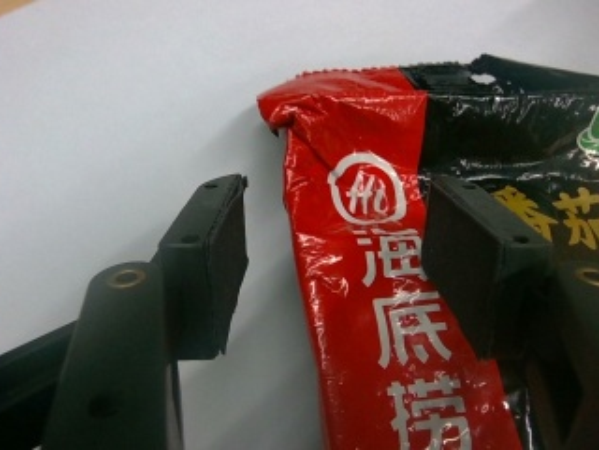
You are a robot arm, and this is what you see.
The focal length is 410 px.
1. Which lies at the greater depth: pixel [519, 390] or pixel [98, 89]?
pixel [98, 89]
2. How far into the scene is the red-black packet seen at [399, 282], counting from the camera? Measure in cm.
around 10.4 centimetres
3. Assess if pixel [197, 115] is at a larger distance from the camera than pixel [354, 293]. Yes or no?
yes
